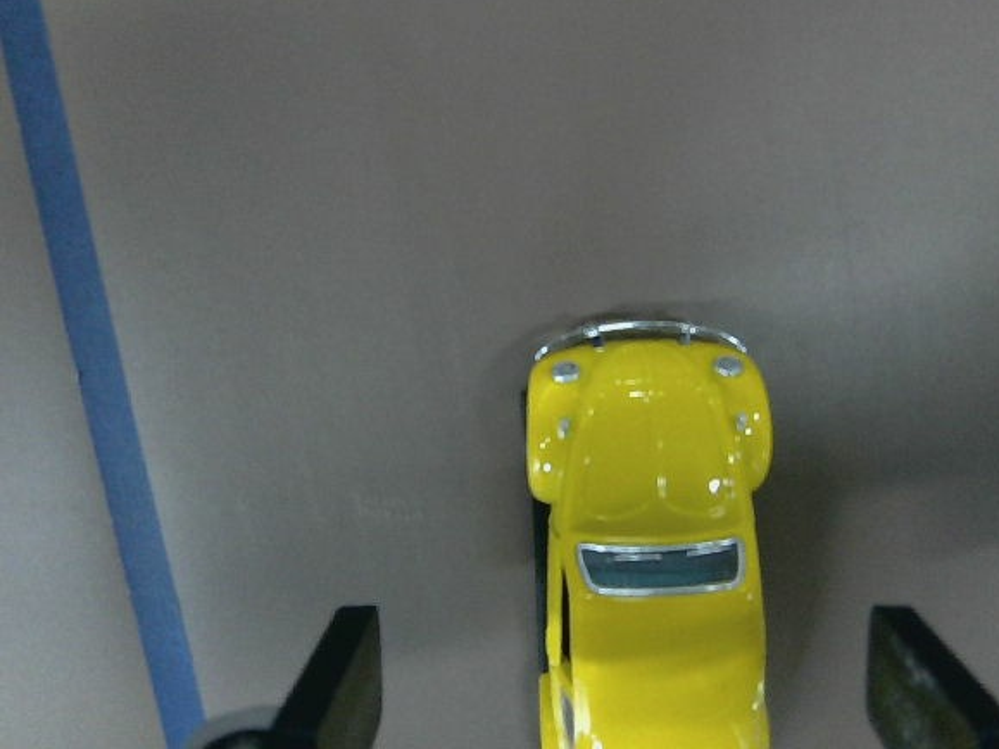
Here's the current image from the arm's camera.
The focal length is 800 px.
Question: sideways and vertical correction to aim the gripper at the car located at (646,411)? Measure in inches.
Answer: right by 0.2 / up by 1.8

